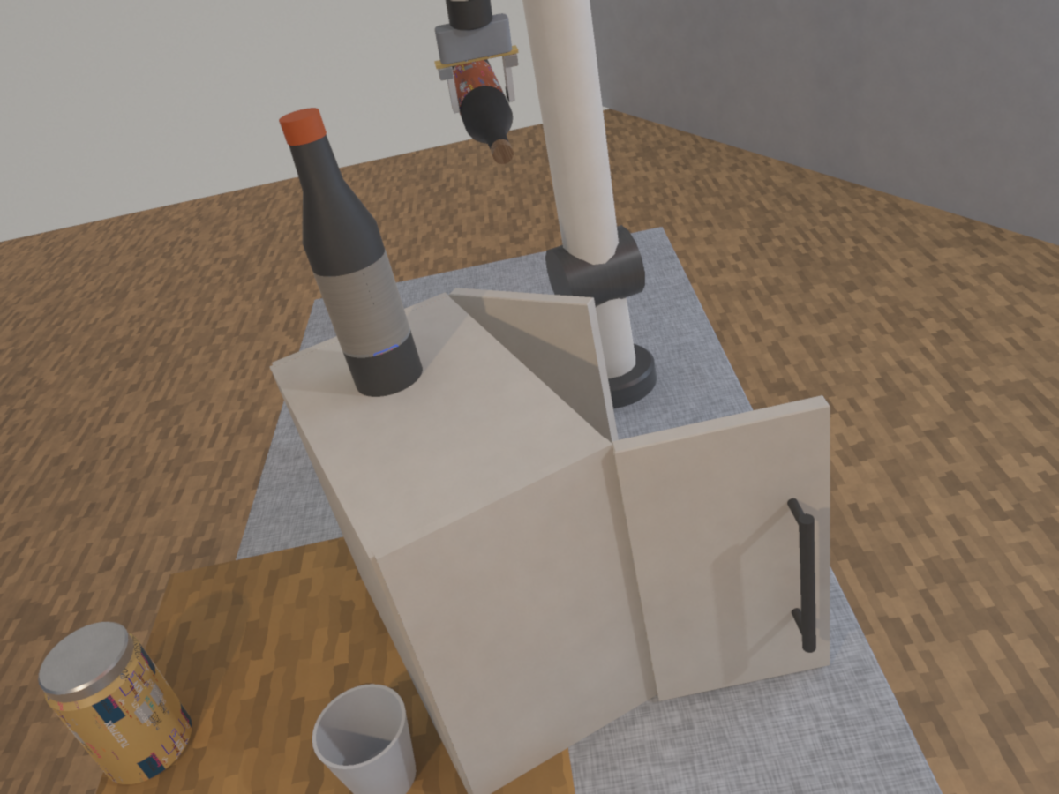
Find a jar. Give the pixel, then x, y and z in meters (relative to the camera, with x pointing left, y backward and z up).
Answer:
[116,702], at (0.359, -0.751, -0.266)

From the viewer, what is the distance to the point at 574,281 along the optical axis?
1042 millimetres

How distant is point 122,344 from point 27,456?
76.0 cm

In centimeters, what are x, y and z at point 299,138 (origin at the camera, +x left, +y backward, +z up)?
(16.5, -62.1, 18.5)

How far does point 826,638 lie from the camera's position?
74.3 cm

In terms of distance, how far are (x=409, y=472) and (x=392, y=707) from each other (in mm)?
246

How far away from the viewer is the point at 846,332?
2.717 m

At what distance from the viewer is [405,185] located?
4.656 meters

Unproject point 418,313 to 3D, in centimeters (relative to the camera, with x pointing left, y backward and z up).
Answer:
(10.8, -84.2, 8.1)

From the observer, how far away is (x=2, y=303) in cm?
438.6

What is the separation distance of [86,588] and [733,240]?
2.529 metres

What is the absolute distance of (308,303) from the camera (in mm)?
3669

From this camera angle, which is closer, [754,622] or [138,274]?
[754,622]

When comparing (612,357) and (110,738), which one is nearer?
(110,738)

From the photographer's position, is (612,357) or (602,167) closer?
(602,167)

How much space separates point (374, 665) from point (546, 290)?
2.508 feet

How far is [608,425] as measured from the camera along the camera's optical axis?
869 mm

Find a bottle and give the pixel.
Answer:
(350,265)

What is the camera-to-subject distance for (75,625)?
7.560ft
